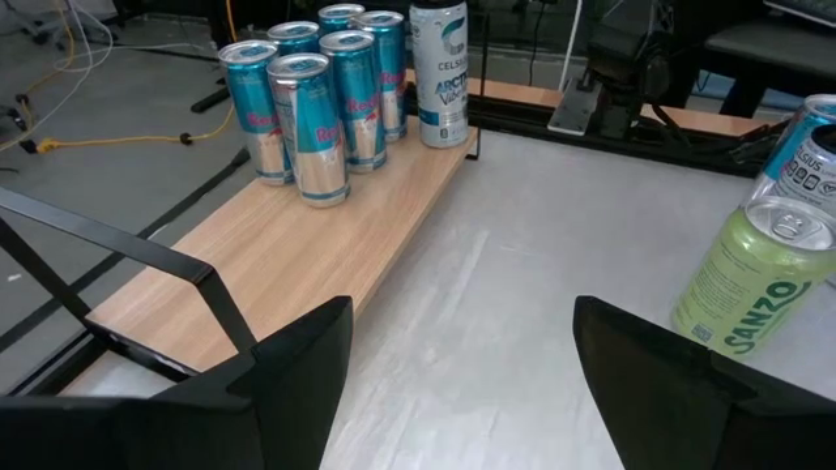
Check whether the white-and-blue can located at column 244, row 56 lies right of the TCP. Yes or no?
no
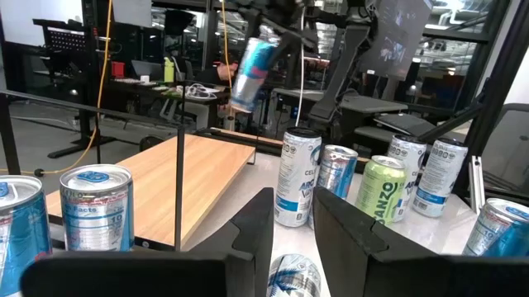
Check whether the green can located at column 384, row 172 lies right of the TCP. Yes or no?
yes
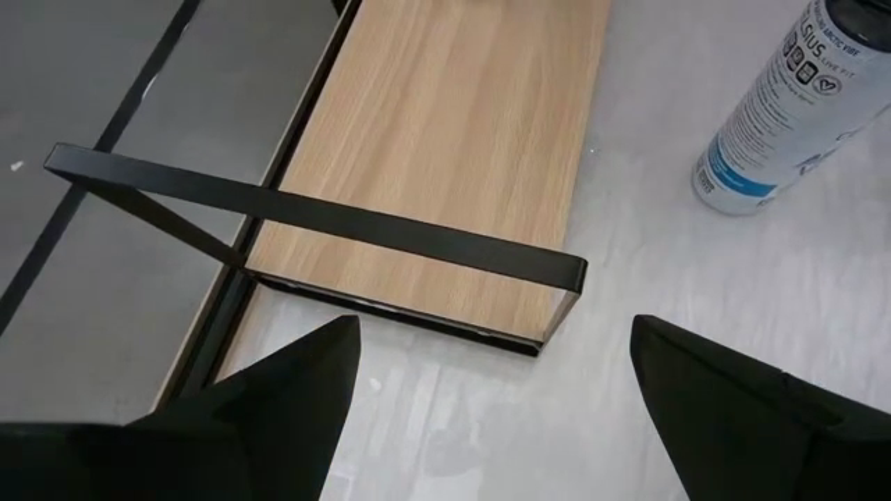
Check whether the can located at column 817, row 96 lies right of the TCP. Yes or no?
yes
